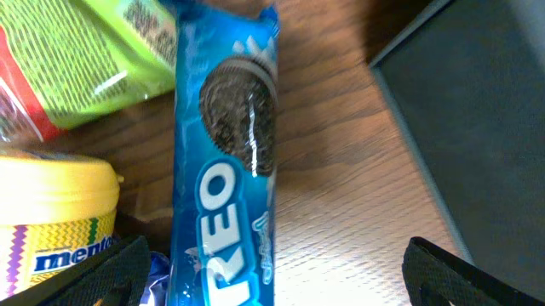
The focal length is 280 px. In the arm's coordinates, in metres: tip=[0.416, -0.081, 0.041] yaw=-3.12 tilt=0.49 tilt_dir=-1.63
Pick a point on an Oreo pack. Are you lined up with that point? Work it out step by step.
Oreo pack: at (222, 266)
Spot straight below the gripper: (270, 239)
Error right in the image ≈ -0.017 m
Error up in the image ≈ -0.008 m
Image right, in the arm's axes = (cos(yaw), sin(yaw)) = (cos(-3.12), sin(-3.12)) = (-1.000, -0.022)
Image up, in the arm's axes = (-sin(yaw), cos(yaw)) = (0.022, -1.000)
Move = error right · image right + error up · image up = -0.017 · (-1.000, -0.022) + (-0.008) · (0.022, -1.000) = (0.017, 0.008) m
Target = tip + move = (0.416, -0.081) + (0.017, 0.008) = (0.433, -0.073) m
Length of the move = √(0.017² + 0.008²) = 0.019 m
Lined up (within 0.02 m)? 0.019 < 0.02, so yes
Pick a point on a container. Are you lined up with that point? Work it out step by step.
Container: at (60, 187)
Spot straight below the gripper: (270, 239)
Error right in the image ≈ -0.073 m
Error up in the image ≈ 0.022 m
Image right, in the arm's axes = (cos(yaw), sin(yaw)) = (cos(-3.12), sin(-3.12)) = (-1.000, -0.022)
Image up, in the arm's axes = (-sin(yaw), cos(yaw)) = (0.022, -1.000)
Move = error right · image right + error up · image up = -0.073 · (-1.000, -0.022) + 0.022 · (0.022, -1.000) = (0.073, -0.020) m
Target = tip + move = (0.416, -0.081) + (0.073, -0.020) = (0.489, -0.101) m
Length of the move = √(0.073² + (-0.020)²) = 0.076 m
Lined up (within 0.02 m)? 0.076 ≥ 0.02, so no
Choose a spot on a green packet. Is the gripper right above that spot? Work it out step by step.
Green packet: at (88, 49)
Spot straight below the gripper: (270, 239)
Error right in the image ≈ -0.079 m
Error up in the image ≈ 0.079 m
Image right, in the arm's axes = (cos(yaw), sin(yaw)) = (cos(-3.12), sin(-3.12)) = (-1.000, -0.022)
Image up, in the arm's axes = (-sin(yaw), cos(yaw)) = (0.022, -1.000)
Move = error right · image right + error up · image up = -0.079 · (-1.000, -0.022) + 0.079 · (0.022, -1.000) = (0.081, -0.077) m
Target = tip + move = (0.416, -0.081) + (0.081, -0.077) = (0.497, -0.158) m
Length of the move = √(0.081² + (-0.077)²) = 0.112 m
Lined up (within 0.02 m)? 0.112 ≥ 0.02, so no
